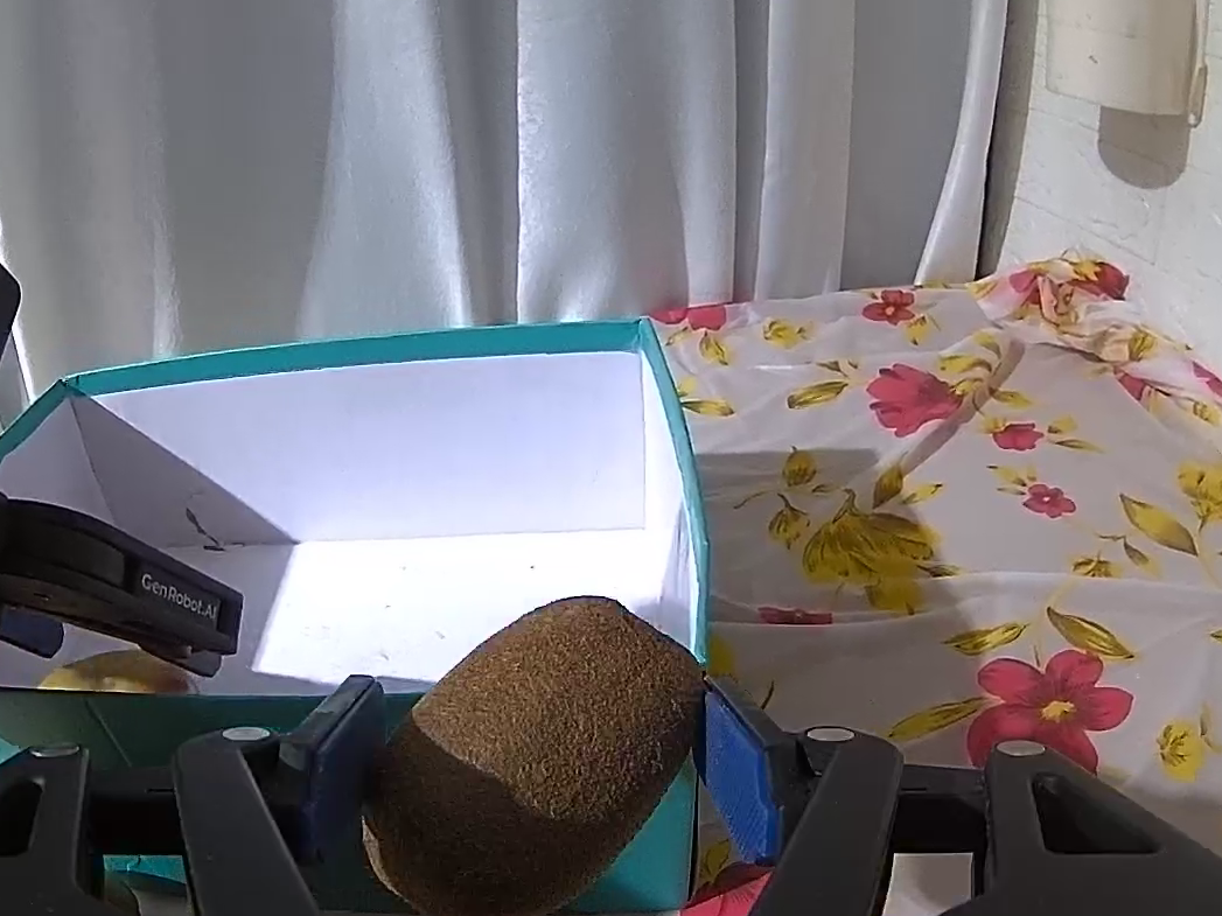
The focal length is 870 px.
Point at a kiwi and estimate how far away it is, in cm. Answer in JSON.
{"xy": [533, 763], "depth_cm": 11.6}
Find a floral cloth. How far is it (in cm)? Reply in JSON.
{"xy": [1047, 588], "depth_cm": 34.8}
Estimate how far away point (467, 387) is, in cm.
37.9
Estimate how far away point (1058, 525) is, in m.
0.39
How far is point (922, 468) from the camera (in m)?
0.44
